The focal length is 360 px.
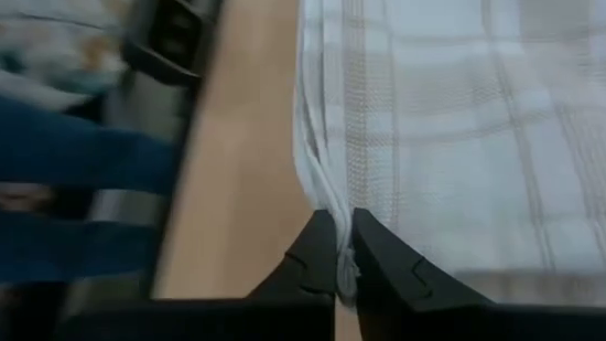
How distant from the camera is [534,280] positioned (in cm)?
11.3

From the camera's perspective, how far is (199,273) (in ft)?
0.66

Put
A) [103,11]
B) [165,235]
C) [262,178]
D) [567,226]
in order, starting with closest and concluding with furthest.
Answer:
[567,226] → [262,178] → [165,235] → [103,11]

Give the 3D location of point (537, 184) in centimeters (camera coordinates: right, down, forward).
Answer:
(8.0, 0.5, 11.8)

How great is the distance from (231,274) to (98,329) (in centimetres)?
15.9

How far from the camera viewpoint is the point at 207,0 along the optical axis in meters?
0.26

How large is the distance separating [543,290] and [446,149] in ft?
0.18

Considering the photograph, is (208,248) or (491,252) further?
(208,248)

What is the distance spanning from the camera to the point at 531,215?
0.12 m

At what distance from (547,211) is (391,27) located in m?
0.09

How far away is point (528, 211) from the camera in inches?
4.61

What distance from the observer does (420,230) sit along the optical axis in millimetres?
121

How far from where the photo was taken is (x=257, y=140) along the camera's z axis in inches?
8.05

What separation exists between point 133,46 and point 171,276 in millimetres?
135

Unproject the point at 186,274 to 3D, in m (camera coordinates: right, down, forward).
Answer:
(-0.066, 0.059, 0.206)

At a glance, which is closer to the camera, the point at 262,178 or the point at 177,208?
the point at 262,178

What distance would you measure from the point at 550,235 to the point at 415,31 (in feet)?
0.30

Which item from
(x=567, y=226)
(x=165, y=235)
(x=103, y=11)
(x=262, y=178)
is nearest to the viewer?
(x=567, y=226)

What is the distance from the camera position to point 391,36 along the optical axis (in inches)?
5.71

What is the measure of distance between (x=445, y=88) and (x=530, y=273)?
2.83 inches

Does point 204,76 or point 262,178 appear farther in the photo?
point 204,76

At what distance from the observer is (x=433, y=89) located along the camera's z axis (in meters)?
0.14

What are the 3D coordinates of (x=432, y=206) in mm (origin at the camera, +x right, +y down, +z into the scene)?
(45, 13, 123)
